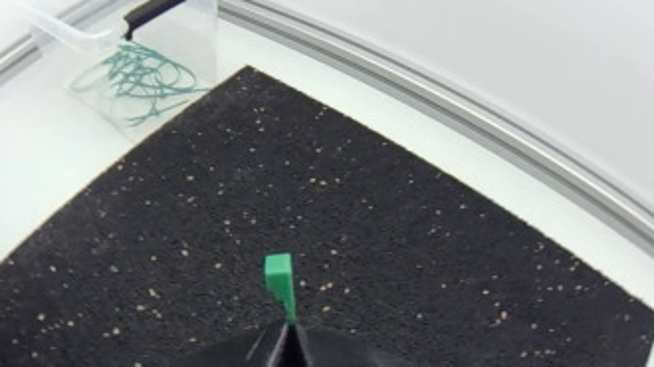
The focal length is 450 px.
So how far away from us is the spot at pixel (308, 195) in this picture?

From the lens, the spot at pixel (308, 195) is about 461 mm away.

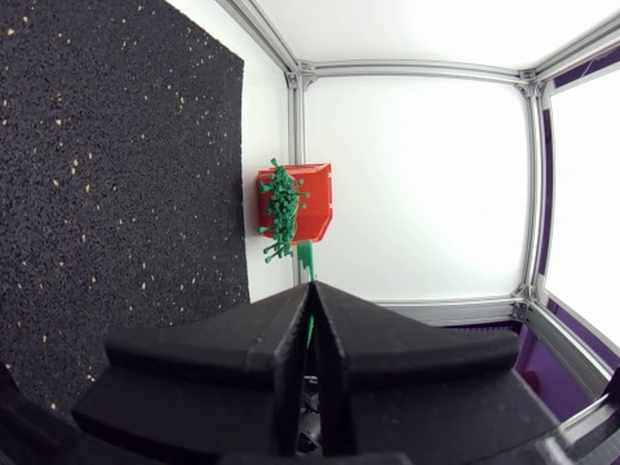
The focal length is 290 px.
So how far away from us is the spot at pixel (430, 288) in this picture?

From the lens, the spot at pixel (430, 288) is about 848 mm away.

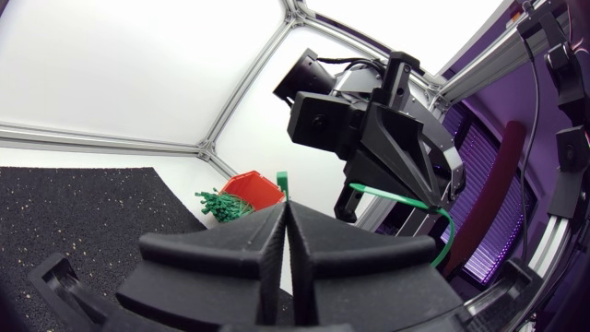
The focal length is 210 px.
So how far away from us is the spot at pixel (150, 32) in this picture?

From the lens, the spot at pixel (150, 32) is about 392 mm away.

